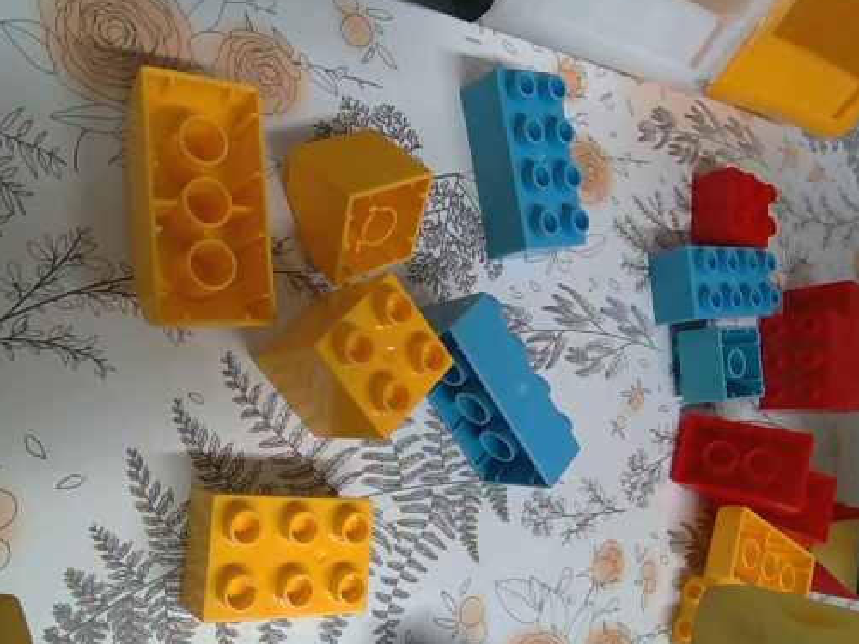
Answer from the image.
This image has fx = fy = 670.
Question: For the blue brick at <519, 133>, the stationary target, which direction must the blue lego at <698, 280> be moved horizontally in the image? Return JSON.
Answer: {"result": "left"}

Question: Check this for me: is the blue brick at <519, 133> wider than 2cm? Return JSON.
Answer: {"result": true}

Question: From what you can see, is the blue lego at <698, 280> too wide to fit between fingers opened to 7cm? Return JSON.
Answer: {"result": false}

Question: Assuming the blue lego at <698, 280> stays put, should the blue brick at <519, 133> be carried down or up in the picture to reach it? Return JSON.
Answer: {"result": "down"}

